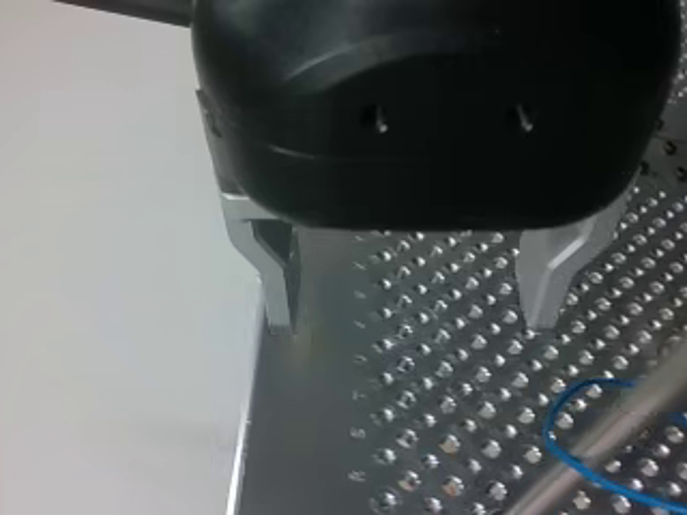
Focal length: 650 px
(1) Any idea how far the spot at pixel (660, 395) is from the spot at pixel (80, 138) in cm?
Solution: 38.1 centimetres
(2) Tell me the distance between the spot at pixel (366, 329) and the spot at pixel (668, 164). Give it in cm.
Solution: 29.4 centimetres
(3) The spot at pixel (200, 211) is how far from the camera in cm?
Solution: 40.9 centimetres
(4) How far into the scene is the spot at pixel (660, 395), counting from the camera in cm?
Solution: 17.6 centimetres
